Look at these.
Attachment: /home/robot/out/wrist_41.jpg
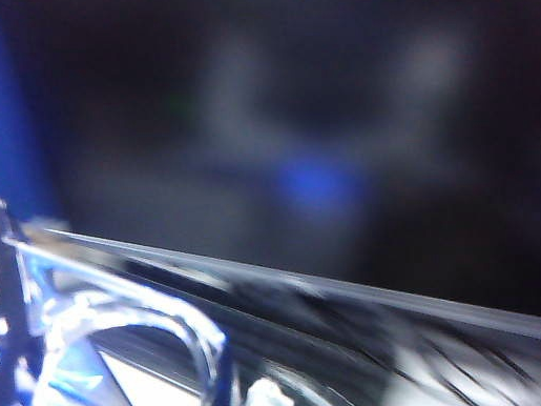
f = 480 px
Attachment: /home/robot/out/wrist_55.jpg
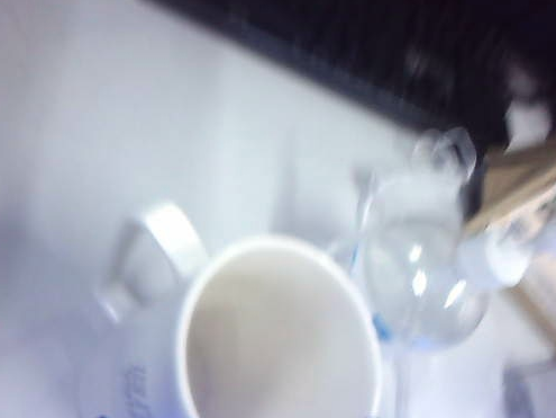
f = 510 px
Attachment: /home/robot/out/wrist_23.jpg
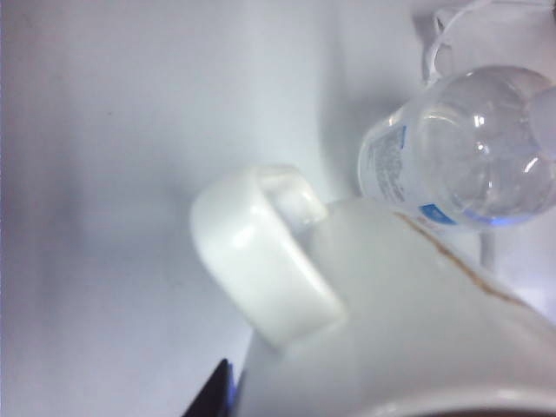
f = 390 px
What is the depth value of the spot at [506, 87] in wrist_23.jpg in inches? 7.5
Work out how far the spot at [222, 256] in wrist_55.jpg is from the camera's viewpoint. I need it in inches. 6.7
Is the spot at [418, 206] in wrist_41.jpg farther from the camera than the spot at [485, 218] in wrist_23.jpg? yes
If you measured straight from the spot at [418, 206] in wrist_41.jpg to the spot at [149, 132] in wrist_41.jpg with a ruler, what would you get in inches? 10.3
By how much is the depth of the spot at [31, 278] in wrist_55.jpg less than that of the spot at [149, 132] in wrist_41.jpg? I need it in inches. 8.6
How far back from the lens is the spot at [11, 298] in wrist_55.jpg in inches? 9.4
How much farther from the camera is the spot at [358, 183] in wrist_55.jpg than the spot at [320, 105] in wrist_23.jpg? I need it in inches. 6.0
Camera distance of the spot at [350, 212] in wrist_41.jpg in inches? 17.6
